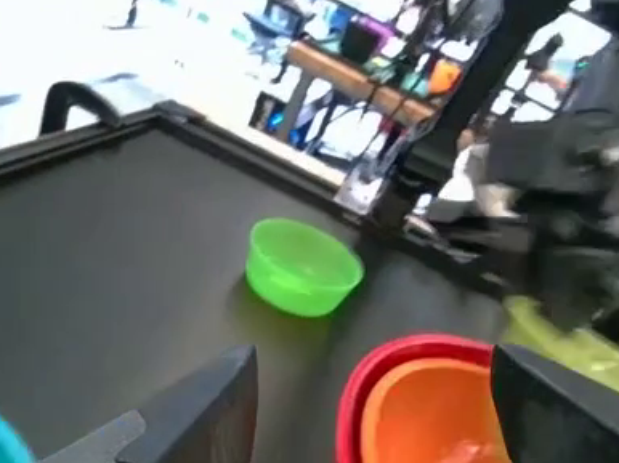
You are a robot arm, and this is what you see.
The breadth of the lime green bowl is about 11.3 cm.
In camera coordinates, the lime green bowl has a depth of 49.1 cm.
